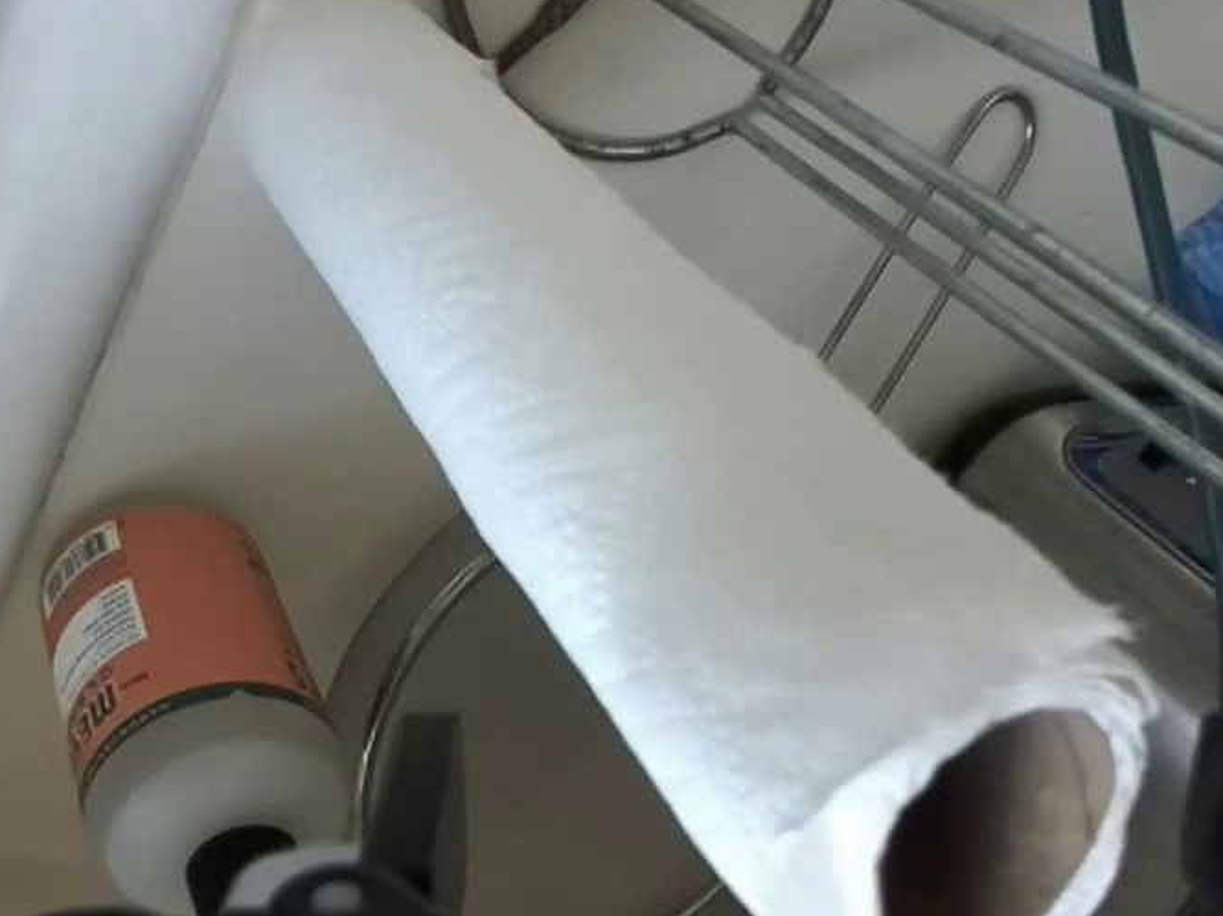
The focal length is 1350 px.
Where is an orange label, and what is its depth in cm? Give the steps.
Pixel: (171, 637)
Edges: (54, 670), (273, 588)
Size in pixels = √((273 − 54)² + (670 − 588)²) = 234 px
True size ≈ 6.1 cm
Distance = focal length × true size ÷ size in pixels = 1350 × 6.1 ÷ 234 = 35.2 cm
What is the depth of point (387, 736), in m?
0.416
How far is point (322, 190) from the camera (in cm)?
28.5
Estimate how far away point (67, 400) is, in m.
0.366
